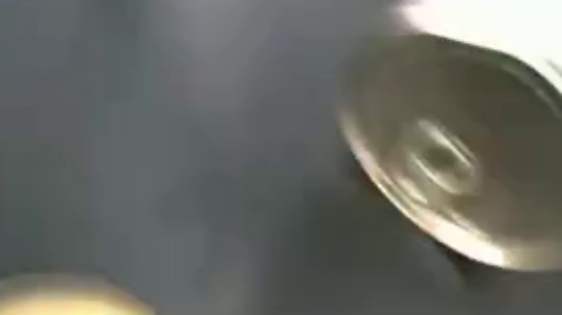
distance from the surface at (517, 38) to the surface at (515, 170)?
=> 0.040m
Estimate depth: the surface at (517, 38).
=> 0.176m
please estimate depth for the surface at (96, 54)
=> 0.248m
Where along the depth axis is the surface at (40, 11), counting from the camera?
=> 0.254m
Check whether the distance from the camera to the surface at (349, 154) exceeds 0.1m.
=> yes
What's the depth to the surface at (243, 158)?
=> 0.237m
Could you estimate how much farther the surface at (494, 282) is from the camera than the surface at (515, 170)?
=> 0.031m
